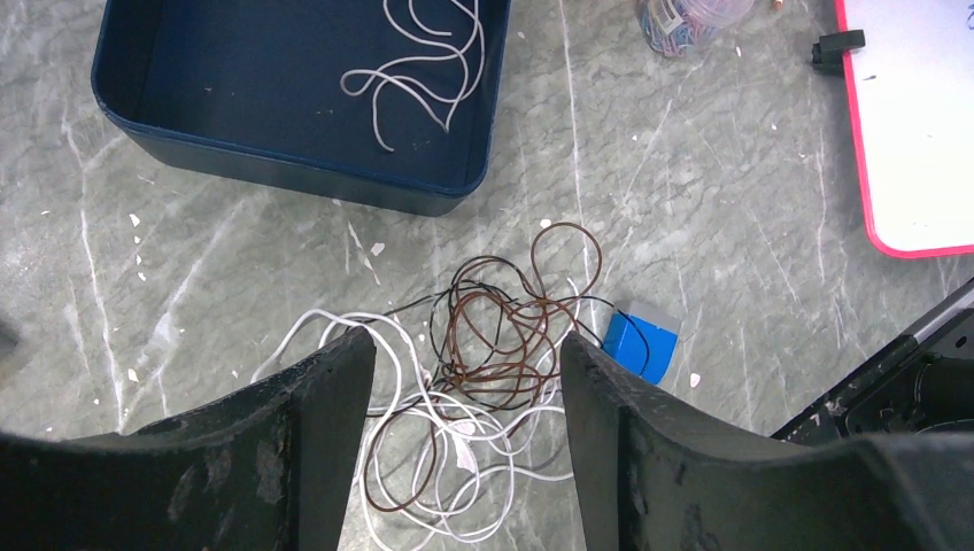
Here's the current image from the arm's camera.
<question>Suppose the picture is shown in a mirror. Does the dark blue tray located at x=217, y=71 then appear on the left?
[A] yes [B] no</question>
<answer>[B] no</answer>
<question>Suppose the image is mirrored so that its left and right trade places. Is the pink-edged whiteboard located at x=911, y=69 then on the left or right side?
[A] right [B] left</question>
<answer>[B] left</answer>
